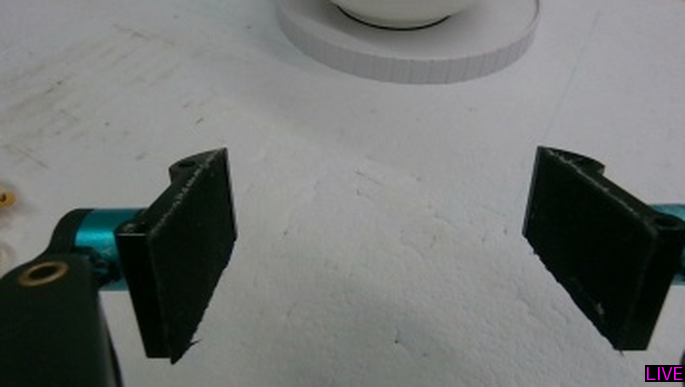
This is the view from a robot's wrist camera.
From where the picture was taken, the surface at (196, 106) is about 21.0 centimetres away.
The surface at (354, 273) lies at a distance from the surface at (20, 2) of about 29.7 centimetres.
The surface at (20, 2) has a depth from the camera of 27.8 centimetres.
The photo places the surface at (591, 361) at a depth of 13.1 centimetres.
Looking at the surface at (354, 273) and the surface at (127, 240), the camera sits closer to the surface at (127, 240).
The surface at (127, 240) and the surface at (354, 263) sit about 9.5 centimetres from each other.
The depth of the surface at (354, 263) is 15.4 centimetres.
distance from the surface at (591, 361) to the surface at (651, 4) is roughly 27.8 centimetres
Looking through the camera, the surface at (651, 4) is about 28.8 centimetres away.
